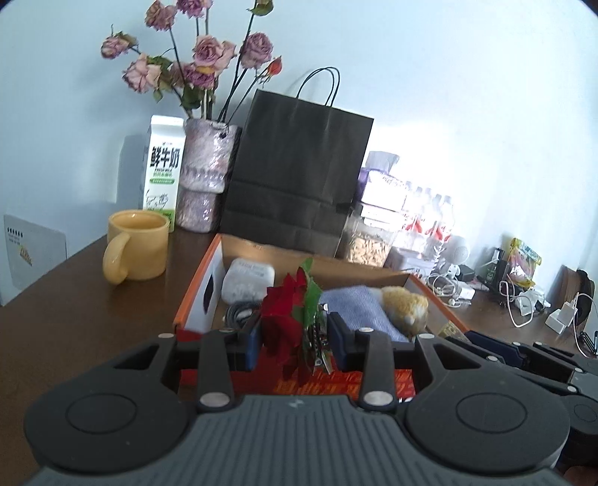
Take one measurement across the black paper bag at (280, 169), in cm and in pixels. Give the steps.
Real span ≈ 25.1 cm
Opposite edges: (236, 158), (354, 190)
Span in the image = √((354 - 236)² + (190 - 158)²) = 122 px
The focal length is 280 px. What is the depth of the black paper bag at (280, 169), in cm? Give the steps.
Depth = focal length · real span / span in the image = 280 · 25.1 / 122 = 57.6 cm
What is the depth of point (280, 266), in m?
0.422
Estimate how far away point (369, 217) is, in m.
0.543
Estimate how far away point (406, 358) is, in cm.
9.3
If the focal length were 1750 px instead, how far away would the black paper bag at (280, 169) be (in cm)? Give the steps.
Depth = focal length · real span / span in the image = 1750 · 25.1 / 122 = 360.0 cm
